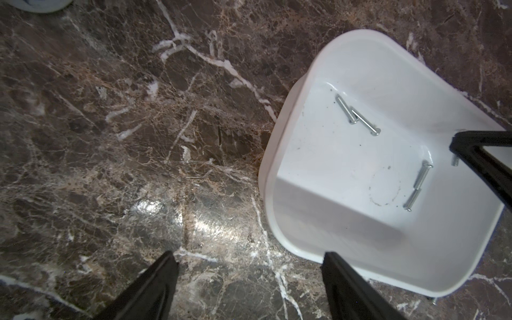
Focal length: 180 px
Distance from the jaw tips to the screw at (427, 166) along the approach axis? approx. 0.140 m
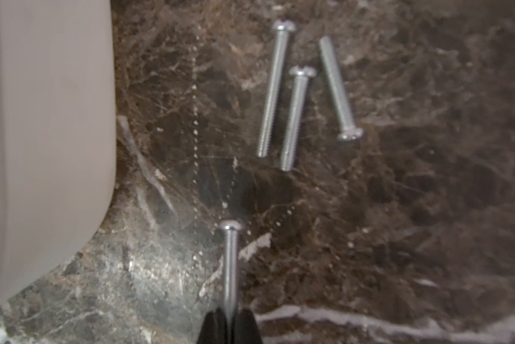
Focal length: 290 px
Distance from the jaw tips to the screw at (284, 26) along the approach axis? approx. 0.040 m
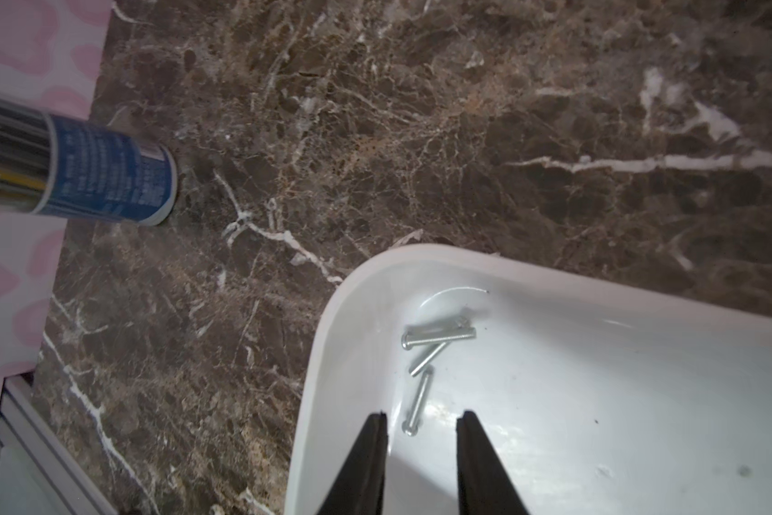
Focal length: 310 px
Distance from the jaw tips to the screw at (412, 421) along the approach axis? approx. 0.052 m
